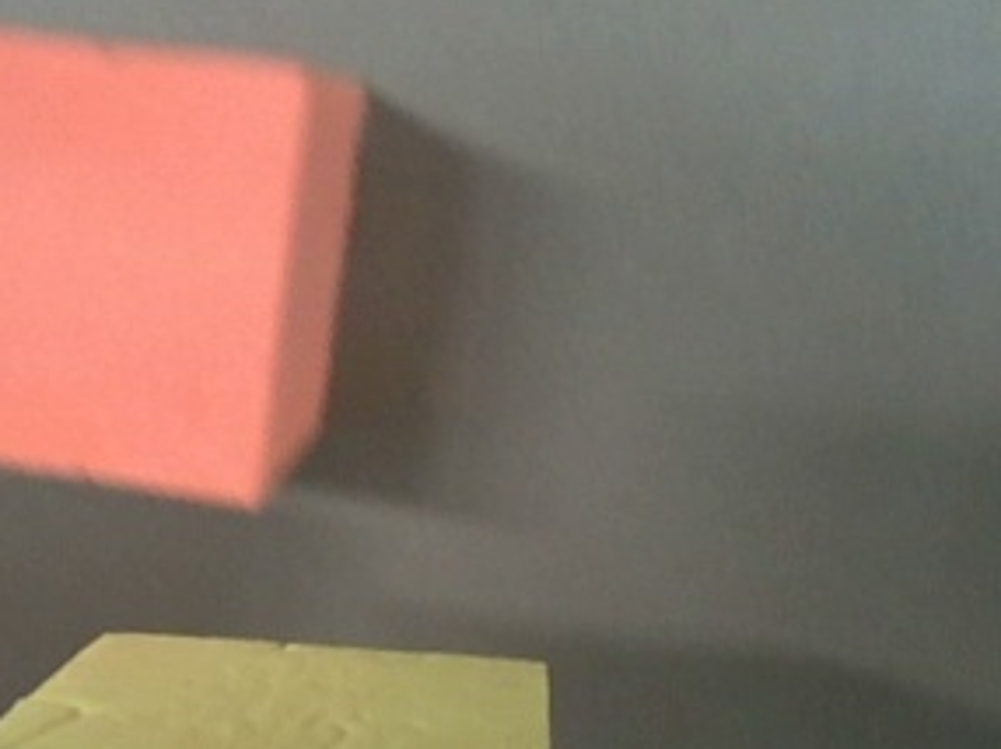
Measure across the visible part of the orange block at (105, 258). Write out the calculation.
Real span ≈ 6.1 cm
Endpoints: (81, 477), (130, 46)
Span in the image = √((130 - 81)² + (477 - 46)²) = 434 px
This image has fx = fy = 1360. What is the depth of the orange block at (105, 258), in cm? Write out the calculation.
Depth = focal length · real span / span in the image = 1360 · 6.1 / 434 = 19.1 cm
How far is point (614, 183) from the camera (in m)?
0.234
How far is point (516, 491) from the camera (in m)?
0.253
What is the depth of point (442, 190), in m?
0.239
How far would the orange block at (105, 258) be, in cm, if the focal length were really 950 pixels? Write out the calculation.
Depth = focal length · real span / span in the image = 950 · 6.1 / 434 = 13.4 cm
